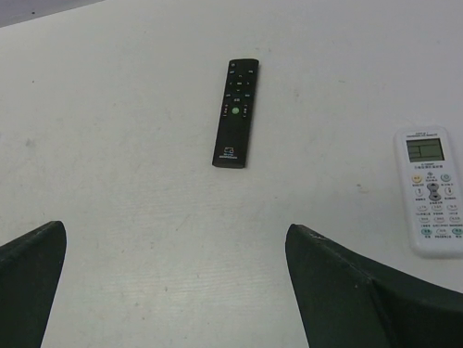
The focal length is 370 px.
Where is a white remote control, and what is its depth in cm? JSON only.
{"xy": [439, 228], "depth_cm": 33.4}
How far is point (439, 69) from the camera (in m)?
0.409
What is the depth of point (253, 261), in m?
0.390
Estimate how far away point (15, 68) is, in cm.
61.1
